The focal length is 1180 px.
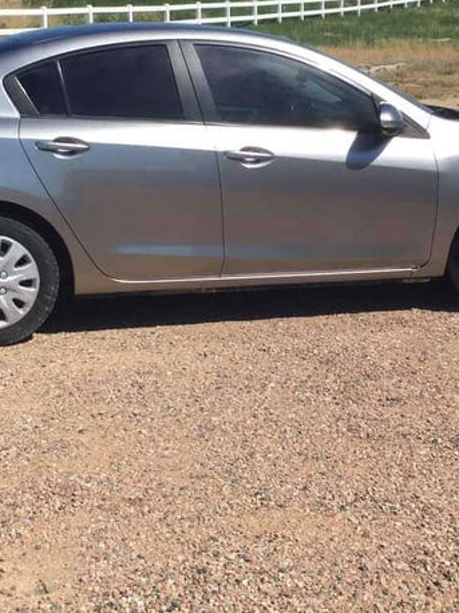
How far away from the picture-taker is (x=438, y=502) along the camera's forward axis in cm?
398

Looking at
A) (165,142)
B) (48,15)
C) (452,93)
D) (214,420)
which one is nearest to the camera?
(214,420)

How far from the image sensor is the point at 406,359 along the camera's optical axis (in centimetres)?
550

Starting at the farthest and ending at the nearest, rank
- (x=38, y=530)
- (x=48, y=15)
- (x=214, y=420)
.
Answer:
(x=48, y=15)
(x=214, y=420)
(x=38, y=530)

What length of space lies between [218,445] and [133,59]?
2233 mm

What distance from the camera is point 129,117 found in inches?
225

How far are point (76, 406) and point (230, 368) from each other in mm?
806

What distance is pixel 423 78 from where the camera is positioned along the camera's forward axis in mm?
22084

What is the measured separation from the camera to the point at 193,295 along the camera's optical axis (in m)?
6.69

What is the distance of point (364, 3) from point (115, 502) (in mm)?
49911

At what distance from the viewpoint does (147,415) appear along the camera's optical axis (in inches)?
188

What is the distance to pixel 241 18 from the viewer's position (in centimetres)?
3721

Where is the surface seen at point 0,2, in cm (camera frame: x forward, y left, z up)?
(5527, 1083, 1442)

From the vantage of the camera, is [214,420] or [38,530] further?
[214,420]

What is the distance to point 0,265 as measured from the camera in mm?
5517

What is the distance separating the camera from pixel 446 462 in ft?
14.1

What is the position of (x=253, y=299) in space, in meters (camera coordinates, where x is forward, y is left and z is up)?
(6.60, -0.14, 0.04)

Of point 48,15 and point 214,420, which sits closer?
point 214,420

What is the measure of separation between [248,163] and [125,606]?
2919mm

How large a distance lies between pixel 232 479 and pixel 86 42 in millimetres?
2617

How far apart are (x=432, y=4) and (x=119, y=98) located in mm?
55513

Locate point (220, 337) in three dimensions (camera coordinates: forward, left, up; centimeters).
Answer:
(584, 5, -15)

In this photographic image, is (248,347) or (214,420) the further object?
(248,347)
